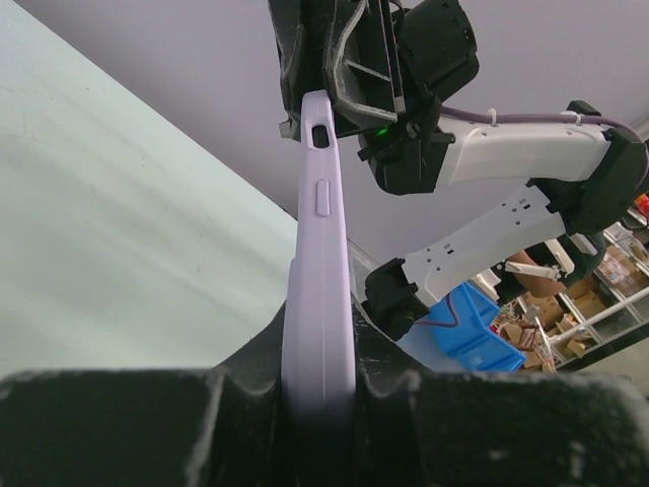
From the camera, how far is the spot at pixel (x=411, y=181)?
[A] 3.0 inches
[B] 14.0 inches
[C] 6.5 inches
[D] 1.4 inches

B

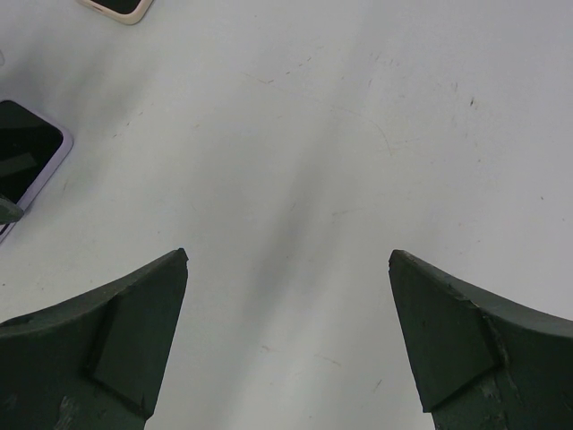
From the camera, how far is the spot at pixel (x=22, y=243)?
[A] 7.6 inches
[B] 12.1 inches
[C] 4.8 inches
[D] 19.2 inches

B

